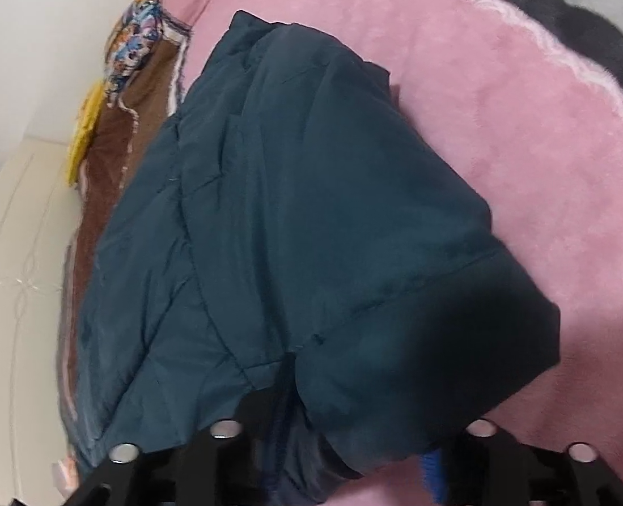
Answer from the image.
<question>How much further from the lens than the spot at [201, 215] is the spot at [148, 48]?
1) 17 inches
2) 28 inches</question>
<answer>2</answer>
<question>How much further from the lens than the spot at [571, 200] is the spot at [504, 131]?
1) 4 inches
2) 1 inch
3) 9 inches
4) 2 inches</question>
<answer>2</answer>
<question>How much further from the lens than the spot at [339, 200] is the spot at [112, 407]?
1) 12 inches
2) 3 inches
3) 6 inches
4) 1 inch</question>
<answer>2</answer>
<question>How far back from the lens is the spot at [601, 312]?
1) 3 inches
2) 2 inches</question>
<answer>1</answer>
